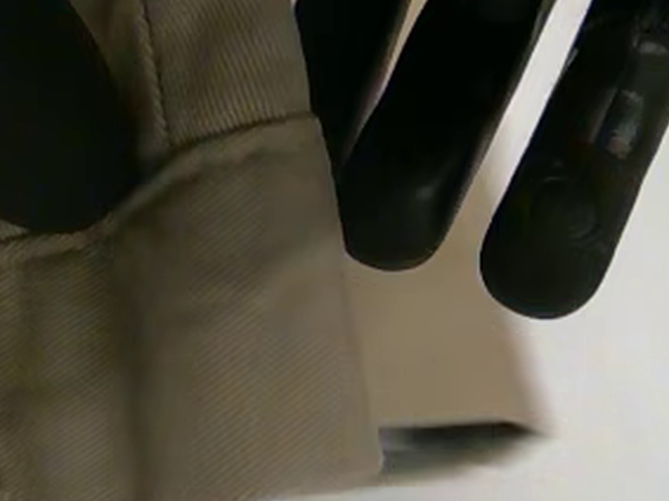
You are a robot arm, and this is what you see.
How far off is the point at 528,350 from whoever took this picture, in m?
0.469
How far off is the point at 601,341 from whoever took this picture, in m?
0.491
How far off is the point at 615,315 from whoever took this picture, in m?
0.499
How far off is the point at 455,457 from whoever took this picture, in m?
0.438
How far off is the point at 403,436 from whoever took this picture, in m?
0.429
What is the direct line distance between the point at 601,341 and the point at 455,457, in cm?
10.9
